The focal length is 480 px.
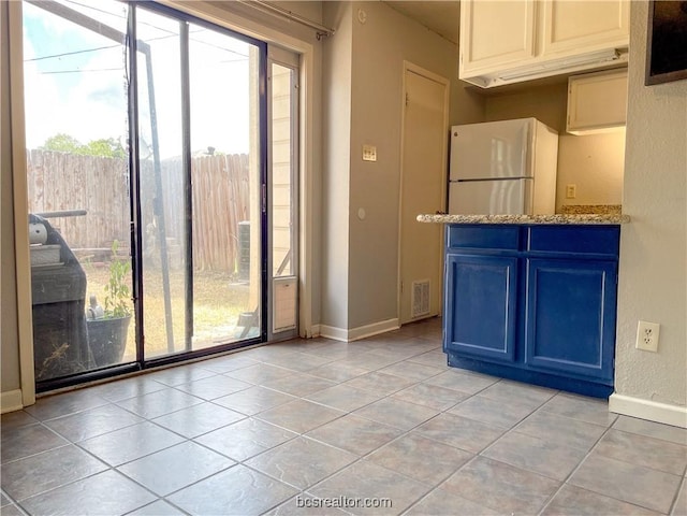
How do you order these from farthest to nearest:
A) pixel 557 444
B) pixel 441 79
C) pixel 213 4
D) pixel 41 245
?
pixel 441 79 > pixel 213 4 > pixel 41 245 > pixel 557 444

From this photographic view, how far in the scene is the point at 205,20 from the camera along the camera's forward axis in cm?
300

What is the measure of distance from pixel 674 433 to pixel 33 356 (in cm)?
296

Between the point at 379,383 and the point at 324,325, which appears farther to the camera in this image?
the point at 324,325

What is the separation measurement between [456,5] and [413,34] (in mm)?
449

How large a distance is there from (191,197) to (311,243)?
1.00m

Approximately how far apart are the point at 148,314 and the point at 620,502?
98.0 inches

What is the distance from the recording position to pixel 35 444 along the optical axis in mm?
1870

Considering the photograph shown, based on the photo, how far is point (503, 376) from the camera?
8.98 ft

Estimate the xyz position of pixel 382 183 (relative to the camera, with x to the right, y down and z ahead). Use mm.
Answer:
(314, -597, 3836)

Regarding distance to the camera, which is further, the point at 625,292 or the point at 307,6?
the point at 307,6

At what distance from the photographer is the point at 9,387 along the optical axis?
222cm

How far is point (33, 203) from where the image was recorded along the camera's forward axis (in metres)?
2.39

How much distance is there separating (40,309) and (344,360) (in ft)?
5.64

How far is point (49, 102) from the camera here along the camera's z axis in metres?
2.43

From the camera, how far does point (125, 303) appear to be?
275cm

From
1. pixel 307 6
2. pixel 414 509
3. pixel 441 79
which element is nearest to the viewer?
pixel 414 509

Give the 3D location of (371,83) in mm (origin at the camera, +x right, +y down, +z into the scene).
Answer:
(218, -1334, 3664)

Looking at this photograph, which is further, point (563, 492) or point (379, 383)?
point (379, 383)

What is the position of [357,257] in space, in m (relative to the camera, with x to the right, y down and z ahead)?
(0.11, 0.00, 3.66)

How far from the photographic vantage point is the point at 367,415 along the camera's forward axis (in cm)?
218

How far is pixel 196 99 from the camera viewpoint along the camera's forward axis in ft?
9.93

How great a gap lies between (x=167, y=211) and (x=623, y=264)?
8.17 feet
